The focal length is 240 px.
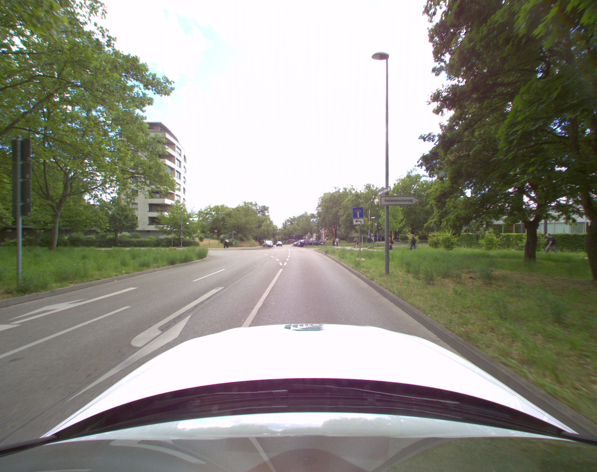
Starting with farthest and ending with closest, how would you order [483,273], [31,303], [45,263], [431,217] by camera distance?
[431,217] → [45,263] → [483,273] → [31,303]

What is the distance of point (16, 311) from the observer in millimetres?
5182

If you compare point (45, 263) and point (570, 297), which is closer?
point (570, 297)

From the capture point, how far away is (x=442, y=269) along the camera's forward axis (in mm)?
7968

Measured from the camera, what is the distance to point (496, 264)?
34.5ft

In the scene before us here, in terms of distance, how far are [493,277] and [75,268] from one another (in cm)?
1343

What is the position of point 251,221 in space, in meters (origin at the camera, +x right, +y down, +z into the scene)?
(-10.50, -3.28, 53.21)

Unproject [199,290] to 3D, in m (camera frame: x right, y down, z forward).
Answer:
(-2.78, 1.53, 6.78)

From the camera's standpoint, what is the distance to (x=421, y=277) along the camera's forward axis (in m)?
7.25

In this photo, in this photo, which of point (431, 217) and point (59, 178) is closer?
point (431, 217)

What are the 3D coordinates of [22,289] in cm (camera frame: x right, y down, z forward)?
(-699, 134, 612)

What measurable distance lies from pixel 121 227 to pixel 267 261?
29.0 m

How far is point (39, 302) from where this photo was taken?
5.88 m

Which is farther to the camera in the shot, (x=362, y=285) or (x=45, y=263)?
(x=45, y=263)

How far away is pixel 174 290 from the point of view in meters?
7.00

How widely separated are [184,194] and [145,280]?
2386 inches

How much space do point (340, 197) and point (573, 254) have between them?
180ft

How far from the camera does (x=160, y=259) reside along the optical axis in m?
12.6

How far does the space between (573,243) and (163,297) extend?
90.5ft

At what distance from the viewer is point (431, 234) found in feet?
84.8

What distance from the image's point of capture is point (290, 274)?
967 cm

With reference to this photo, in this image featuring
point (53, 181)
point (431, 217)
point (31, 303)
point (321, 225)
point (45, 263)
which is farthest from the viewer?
point (321, 225)

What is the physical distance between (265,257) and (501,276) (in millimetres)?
14472
